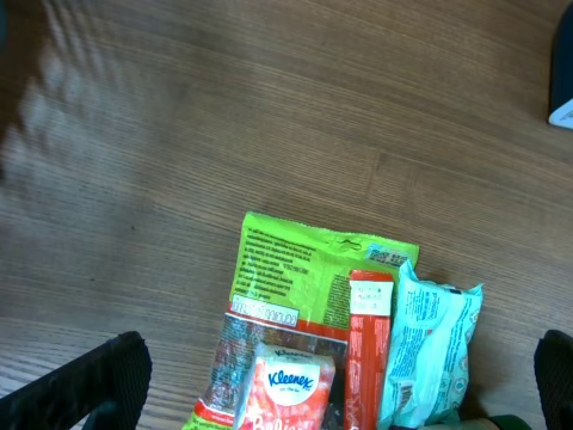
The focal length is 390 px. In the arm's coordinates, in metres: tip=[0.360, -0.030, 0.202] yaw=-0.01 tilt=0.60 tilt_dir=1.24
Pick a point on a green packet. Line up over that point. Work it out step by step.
Green packet: pixel (297, 257)
Where the gripper would land: (286, 290)
Error right in the image: about 0.008 m
Error up in the image: about 0.024 m
Image right, in the arm's axes = (cos(yaw), sin(yaw)) = (cos(-0.01), sin(-0.01)) = (1.000, -0.010)
Image up, in the arm's axes = (-sin(yaw), cos(yaw)) = (0.010, 1.000)
Move = error right * image right + error up * image up = 0.008 * (1.000, -0.010) + 0.024 * (0.010, 1.000) = (0.008, 0.024) m
Goal = tip + move = (0.360, -0.030) + (0.008, 0.024) = (0.368, -0.006) m
Distance to move = sqrt(0.008^2 + 0.024^2) = 0.025 m
Lined up to begin with (within 0.02 m)? 0.025 >= 0.02, so no
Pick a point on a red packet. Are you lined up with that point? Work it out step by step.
Red packet: pixel (371, 284)
Where the gripper would land: (286, 290)
Error right in the image: about 0.063 m
Error up in the image: about 0.005 m
Image right, in the arm's axes = (cos(yaw), sin(yaw)) = (cos(-0.01), sin(-0.01)) = (1.000, -0.010)
Image up, in the arm's axes = (-sin(yaw), cos(yaw)) = (0.010, 1.000)
Move = error right * image right + error up * image up = 0.063 * (1.000, -0.010) + 0.005 * (0.010, 1.000) = (0.063, 0.004) m
Goal = tip + move = (0.360, -0.030) + (0.063, 0.004) = (0.423, -0.026) m
Distance to move = sqrt(0.063^2 + 0.004^2) = 0.063 m
Lined up (within 0.02 m)? 0.063 >= 0.02, so no
